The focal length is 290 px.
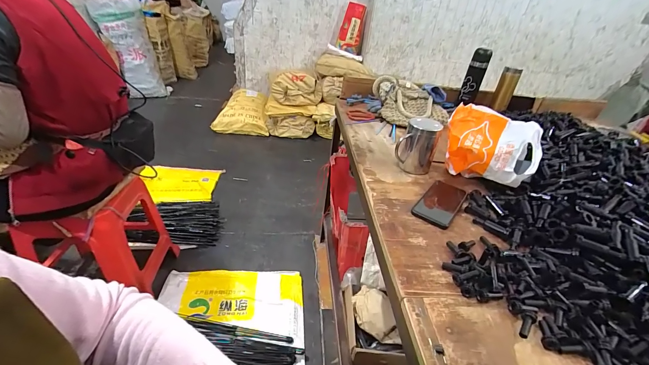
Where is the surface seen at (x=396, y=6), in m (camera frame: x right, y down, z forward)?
(0.574, -1.396, 2.341)

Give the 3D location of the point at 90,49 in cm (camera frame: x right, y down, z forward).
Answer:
(-60.4, -34.5, 76.2)

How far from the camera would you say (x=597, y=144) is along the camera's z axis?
31.08 inches

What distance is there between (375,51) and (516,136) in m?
1.93

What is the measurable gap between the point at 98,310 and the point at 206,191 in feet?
4.81

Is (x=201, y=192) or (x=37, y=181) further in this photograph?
(x=201, y=192)

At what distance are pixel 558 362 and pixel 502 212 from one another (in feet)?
0.93

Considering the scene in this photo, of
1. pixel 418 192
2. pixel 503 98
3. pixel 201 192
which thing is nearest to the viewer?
pixel 418 192

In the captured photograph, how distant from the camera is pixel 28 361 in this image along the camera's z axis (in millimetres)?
179

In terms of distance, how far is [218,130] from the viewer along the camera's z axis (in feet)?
7.42

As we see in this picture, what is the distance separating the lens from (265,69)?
2597 millimetres

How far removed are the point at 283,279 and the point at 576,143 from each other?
111.0cm

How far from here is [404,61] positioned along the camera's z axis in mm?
2496

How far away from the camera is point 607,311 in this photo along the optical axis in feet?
1.35

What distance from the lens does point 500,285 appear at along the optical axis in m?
0.44

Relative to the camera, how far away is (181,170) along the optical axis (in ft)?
5.98

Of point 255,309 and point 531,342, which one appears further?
point 255,309

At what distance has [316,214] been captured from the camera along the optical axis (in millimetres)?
1607

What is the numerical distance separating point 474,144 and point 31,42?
994 millimetres

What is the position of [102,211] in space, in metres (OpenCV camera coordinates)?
(-0.675, 0.090, 0.897)

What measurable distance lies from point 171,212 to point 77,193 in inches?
26.32

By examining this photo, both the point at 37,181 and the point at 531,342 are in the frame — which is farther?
the point at 37,181

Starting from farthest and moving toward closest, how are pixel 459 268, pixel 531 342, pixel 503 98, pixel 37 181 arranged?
pixel 503 98 → pixel 37 181 → pixel 459 268 → pixel 531 342
